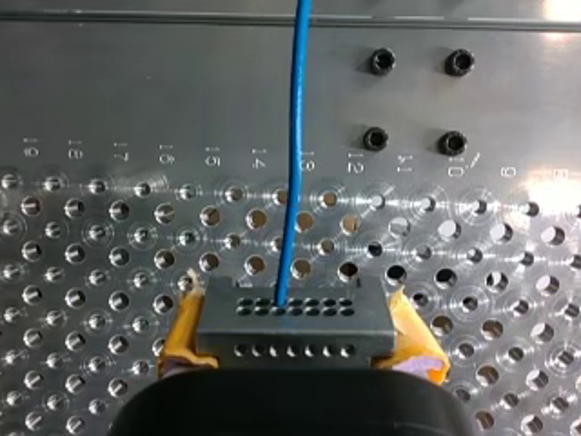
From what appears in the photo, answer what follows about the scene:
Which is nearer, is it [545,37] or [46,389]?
[545,37]

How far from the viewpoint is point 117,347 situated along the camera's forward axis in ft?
0.807

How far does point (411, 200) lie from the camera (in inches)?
8.84

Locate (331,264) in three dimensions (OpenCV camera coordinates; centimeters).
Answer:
(1.7, 2.0, 23.0)

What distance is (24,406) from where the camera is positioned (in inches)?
9.90

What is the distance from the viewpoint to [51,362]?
0.817 feet

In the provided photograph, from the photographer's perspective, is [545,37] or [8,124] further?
[8,124]

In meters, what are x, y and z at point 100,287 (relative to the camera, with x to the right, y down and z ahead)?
(-0.084, 0.031, 0.242)

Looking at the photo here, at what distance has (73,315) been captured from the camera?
244 mm

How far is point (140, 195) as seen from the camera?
9.28 inches

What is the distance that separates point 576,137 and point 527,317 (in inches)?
2.91

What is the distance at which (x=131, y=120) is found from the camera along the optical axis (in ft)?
0.762

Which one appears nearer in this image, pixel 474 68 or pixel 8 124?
pixel 474 68

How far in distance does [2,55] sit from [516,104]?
0.213m

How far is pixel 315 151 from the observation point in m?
0.226

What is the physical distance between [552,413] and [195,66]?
0.680 ft

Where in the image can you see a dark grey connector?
(296, 318)

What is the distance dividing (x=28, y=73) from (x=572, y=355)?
0.256 meters
